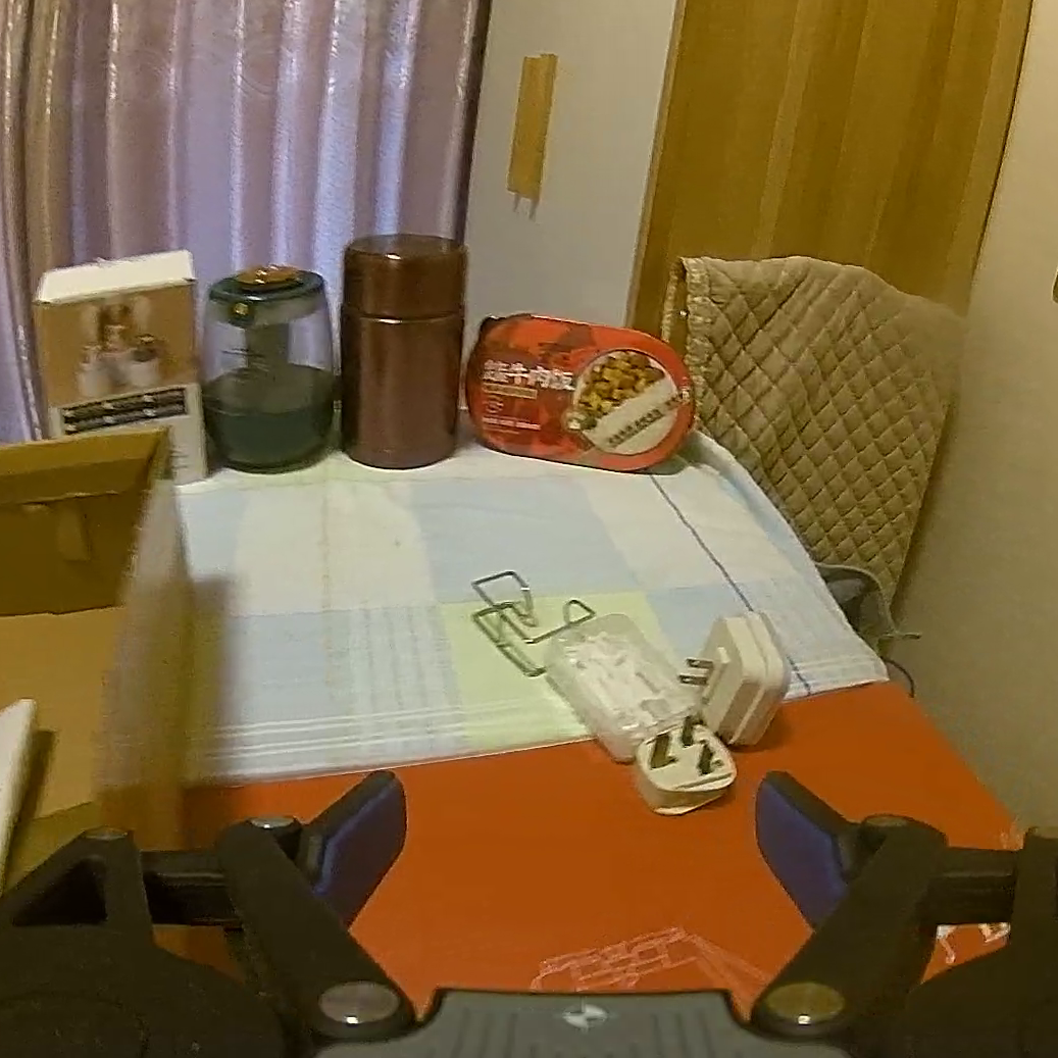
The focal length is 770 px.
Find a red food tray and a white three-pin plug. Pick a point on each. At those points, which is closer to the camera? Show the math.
Red food tray: at (577, 390), depth ≈ 68.0 cm
White three-pin plug: at (685, 768), depth ≈ 40.1 cm
Comparison: 40.1 < 68.0
Closer: white three-pin plug
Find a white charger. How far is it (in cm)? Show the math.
Position in the image: (740, 682)
Opposite edges: (738, 747), (748, 614)
Apparent size = √((748 − 738)² + (747 − 614)²) = 133 px
Actual size ≈ 7.8 cm
Depth = focal length × actual size ÷ apparent size = 770 × 7.8 ÷ 133 = 45.2 cm
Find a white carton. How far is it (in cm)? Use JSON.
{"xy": [117, 363], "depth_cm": 50.3}
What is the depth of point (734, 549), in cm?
62.8
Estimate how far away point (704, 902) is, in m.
0.355
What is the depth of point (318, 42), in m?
1.062
